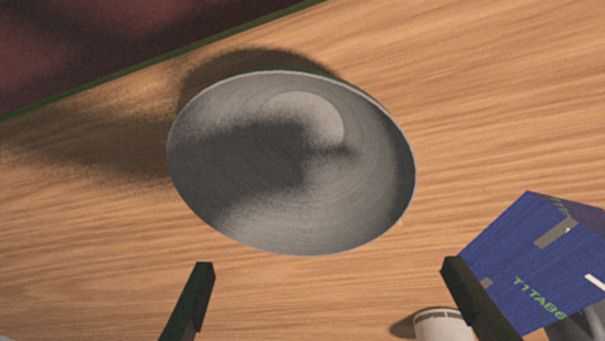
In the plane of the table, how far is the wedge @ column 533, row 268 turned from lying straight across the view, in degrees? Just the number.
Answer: 78
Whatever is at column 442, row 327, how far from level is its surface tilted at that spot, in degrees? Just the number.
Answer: 90
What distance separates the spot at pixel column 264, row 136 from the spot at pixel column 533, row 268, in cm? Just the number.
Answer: 27.7
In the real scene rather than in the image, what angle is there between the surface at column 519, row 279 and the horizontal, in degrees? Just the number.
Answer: 41
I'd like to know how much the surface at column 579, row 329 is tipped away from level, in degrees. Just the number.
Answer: 90
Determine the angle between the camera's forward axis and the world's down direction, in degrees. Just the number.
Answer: 42
